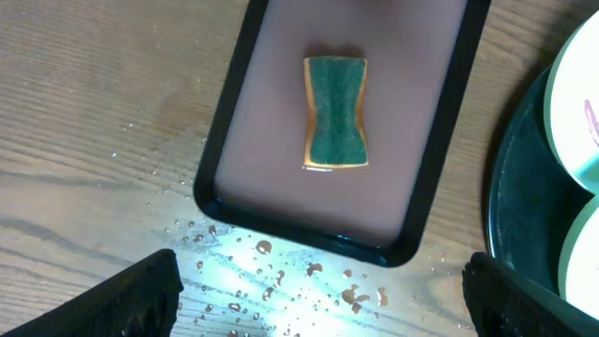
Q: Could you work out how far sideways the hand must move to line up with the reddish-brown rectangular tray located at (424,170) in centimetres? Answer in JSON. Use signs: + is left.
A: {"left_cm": -9.4}
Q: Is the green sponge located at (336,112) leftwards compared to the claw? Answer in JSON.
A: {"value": false}
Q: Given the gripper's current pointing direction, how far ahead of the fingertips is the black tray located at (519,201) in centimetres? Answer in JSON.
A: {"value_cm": 19.4}
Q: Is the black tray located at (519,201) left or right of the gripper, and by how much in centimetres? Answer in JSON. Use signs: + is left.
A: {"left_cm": -18.6}
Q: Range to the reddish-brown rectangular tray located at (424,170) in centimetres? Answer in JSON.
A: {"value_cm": 31.2}
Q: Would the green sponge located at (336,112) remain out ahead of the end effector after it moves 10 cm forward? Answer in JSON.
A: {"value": true}
